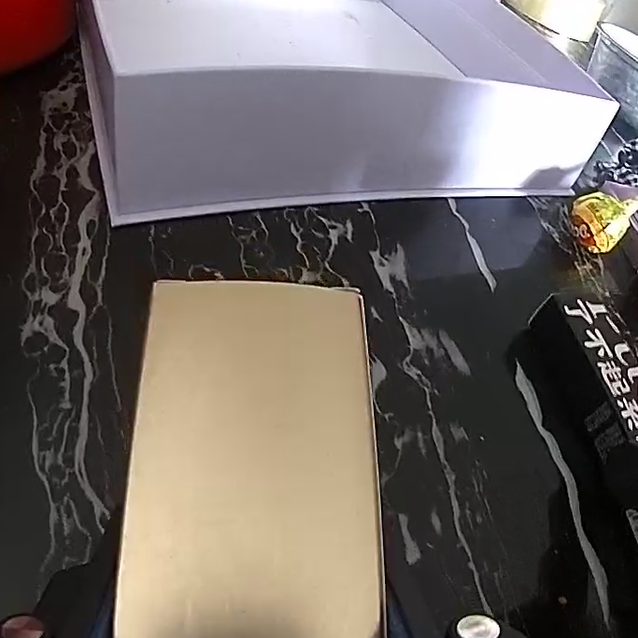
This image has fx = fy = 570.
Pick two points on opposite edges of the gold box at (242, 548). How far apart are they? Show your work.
True span ≈ 4.3 cm
Edge pixels: (121, 546), (381, 551)
Apparent span = sqrt((381 - 121)^2 + (551 - 546)^2) = 260 px
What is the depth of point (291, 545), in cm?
9.1
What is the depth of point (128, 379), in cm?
16.0
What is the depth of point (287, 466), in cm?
9.8
